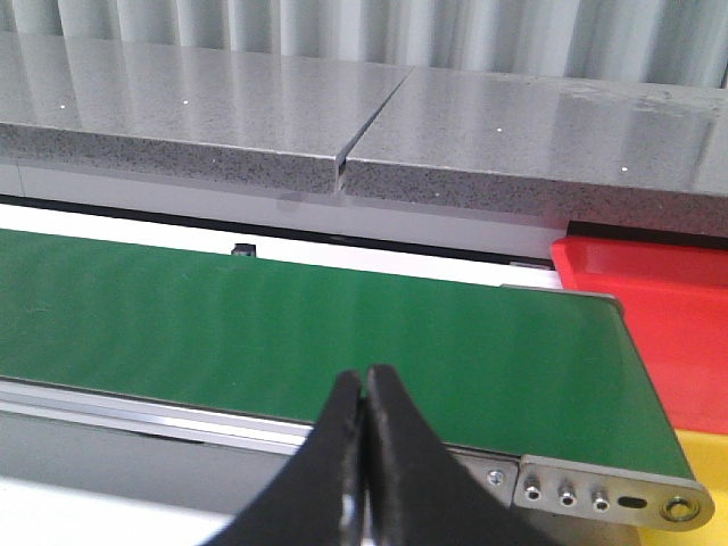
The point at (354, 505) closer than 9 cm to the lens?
yes
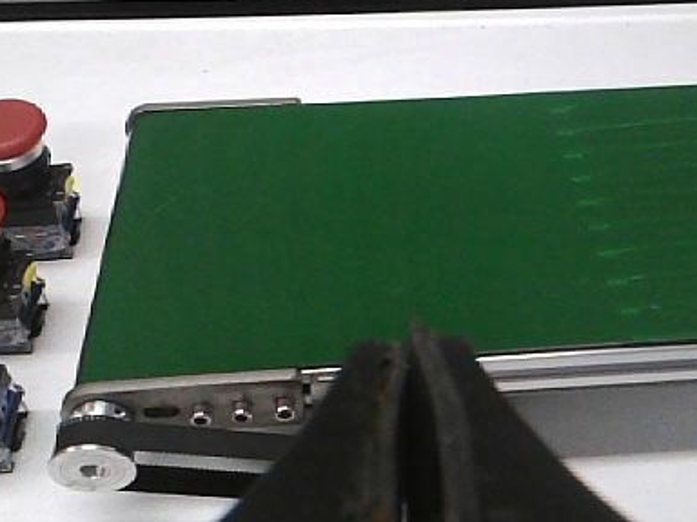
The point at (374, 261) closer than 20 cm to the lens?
no
